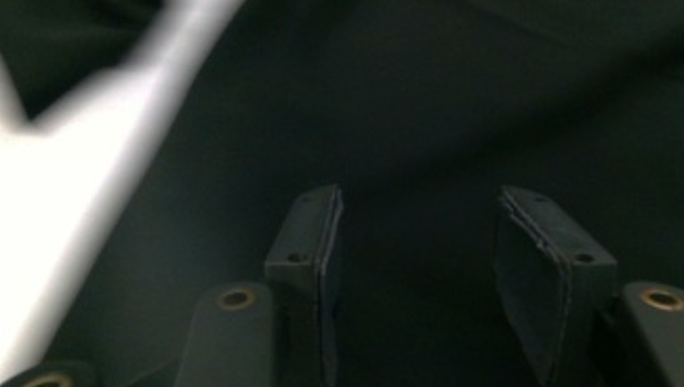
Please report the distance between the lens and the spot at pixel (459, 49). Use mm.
about 181 mm

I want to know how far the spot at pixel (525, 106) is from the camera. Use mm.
about 168 mm

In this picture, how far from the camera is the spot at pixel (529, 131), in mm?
about 164 mm

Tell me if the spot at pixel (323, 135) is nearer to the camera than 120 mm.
no

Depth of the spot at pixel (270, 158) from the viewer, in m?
about 0.151 m

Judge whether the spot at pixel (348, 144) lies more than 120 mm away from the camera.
yes

